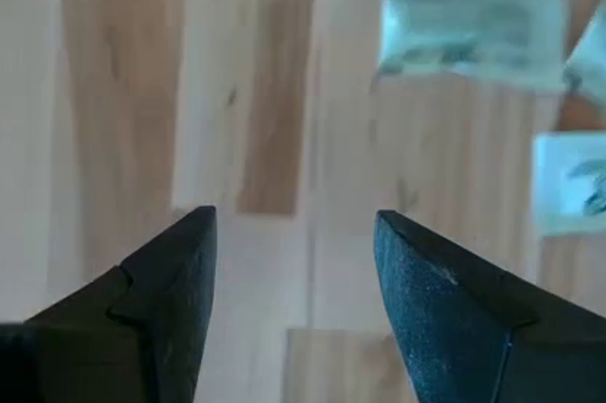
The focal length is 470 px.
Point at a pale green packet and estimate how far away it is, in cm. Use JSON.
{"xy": [481, 32], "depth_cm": 16.1}
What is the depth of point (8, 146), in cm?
16.9
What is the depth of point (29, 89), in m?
0.168
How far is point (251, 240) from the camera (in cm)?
16.9
